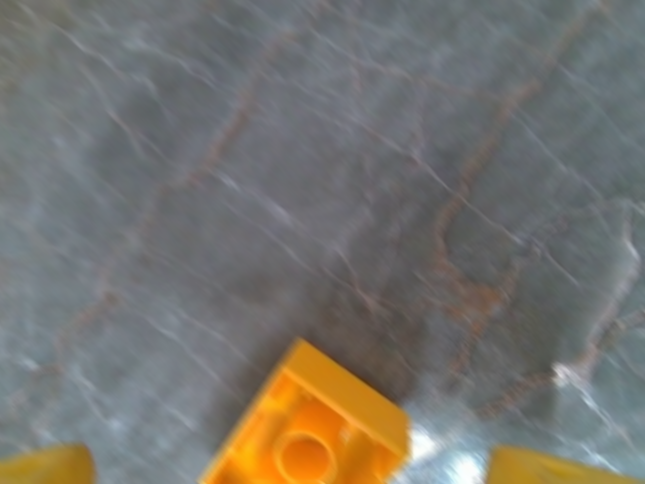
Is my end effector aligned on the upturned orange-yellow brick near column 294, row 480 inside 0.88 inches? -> Yes
